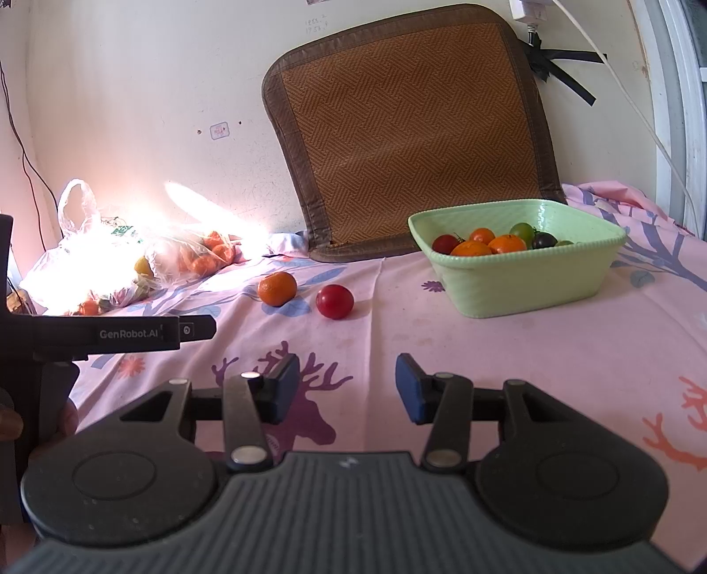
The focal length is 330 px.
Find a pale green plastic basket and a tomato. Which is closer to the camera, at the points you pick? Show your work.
Pale green plastic basket: pixel (492, 285), depth ≈ 20.2 cm
Tomato: pixel (335, 300), depth ≈ 26.2 cm
Comparison: 20.2 < 26.2
Closer: pale green plastic basket
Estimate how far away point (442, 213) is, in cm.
34.1
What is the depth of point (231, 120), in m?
0.449
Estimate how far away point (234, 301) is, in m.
0.330
